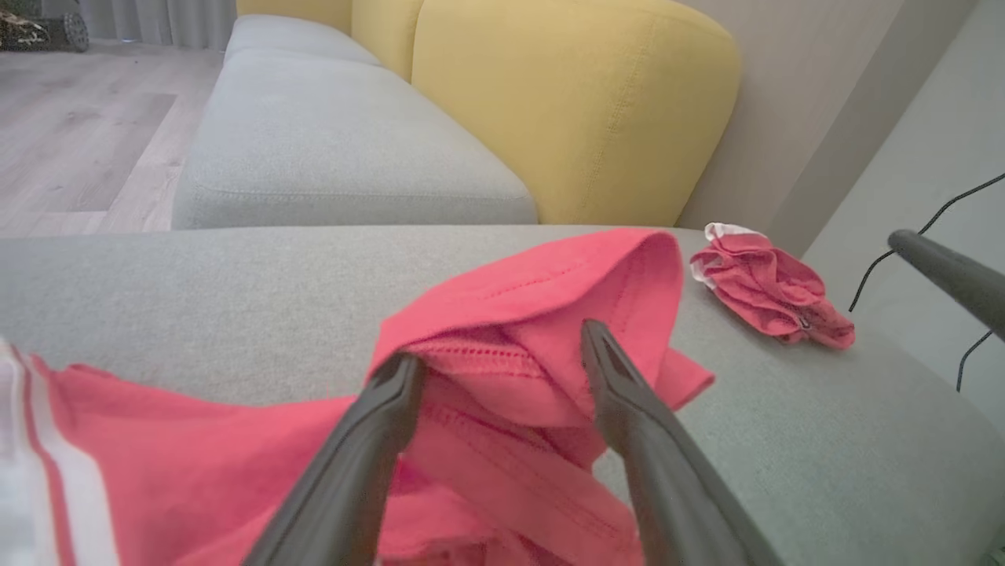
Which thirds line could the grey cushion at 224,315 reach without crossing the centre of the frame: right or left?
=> left
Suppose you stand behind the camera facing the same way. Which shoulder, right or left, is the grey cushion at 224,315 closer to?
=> left
